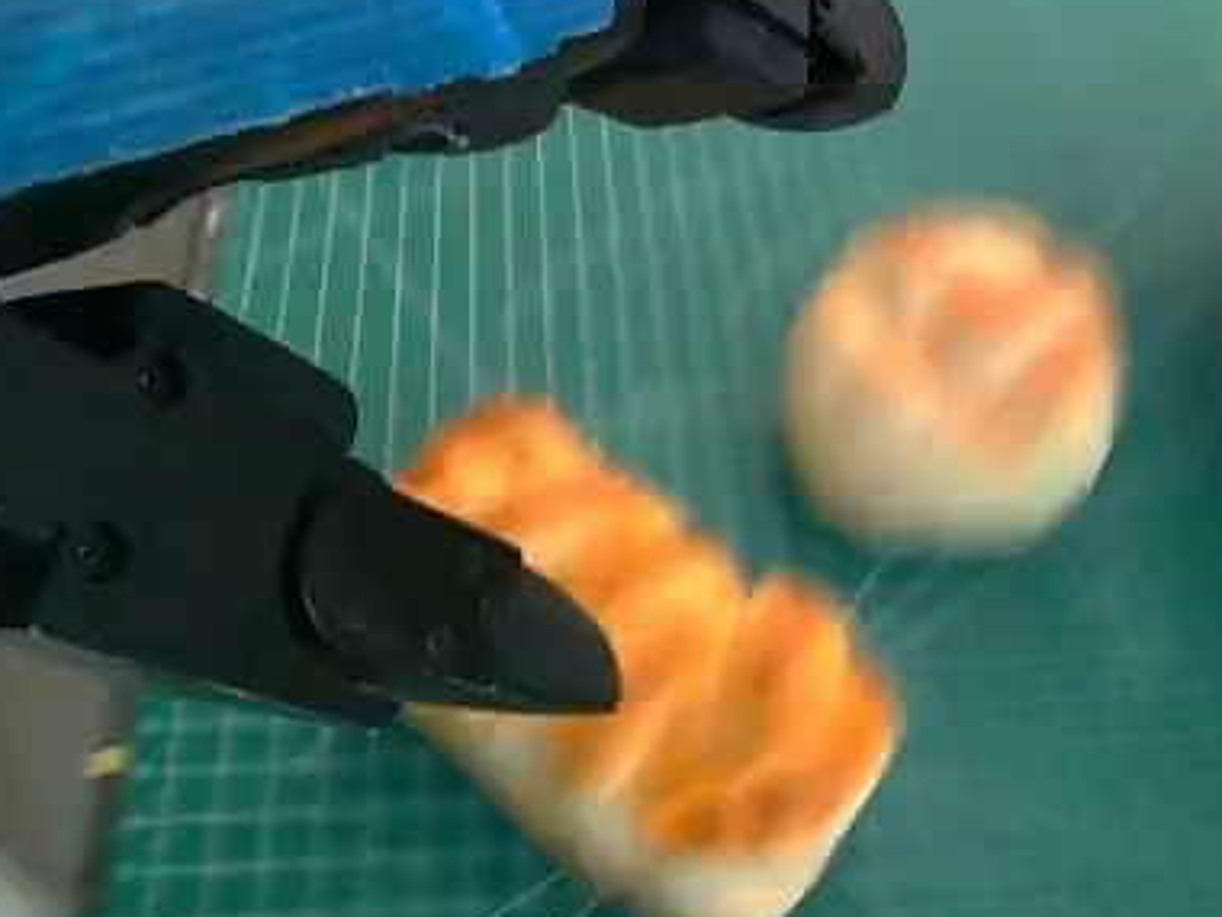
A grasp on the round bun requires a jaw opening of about 7.4 cm.
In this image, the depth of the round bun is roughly 26.5 cm.
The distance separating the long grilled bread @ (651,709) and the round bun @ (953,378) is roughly 10.6 cm.
